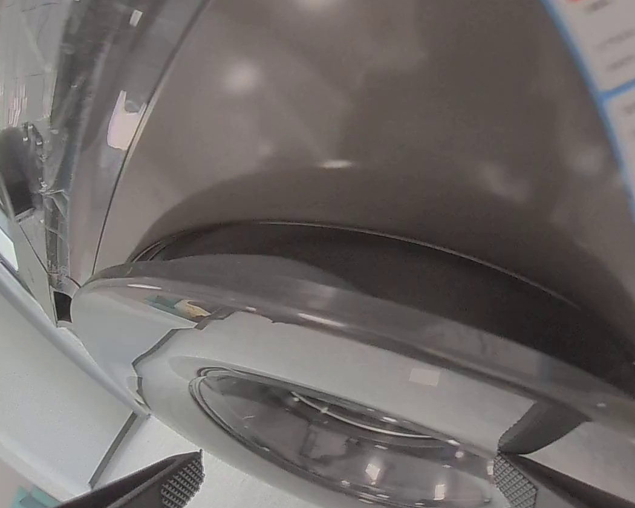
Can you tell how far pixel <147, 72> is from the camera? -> 8.7 centimetres.
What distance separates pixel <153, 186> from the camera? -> 11.9 centimetres.
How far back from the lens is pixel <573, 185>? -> 6.3 centimetres.
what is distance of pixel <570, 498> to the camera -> 4.9 centimetres.
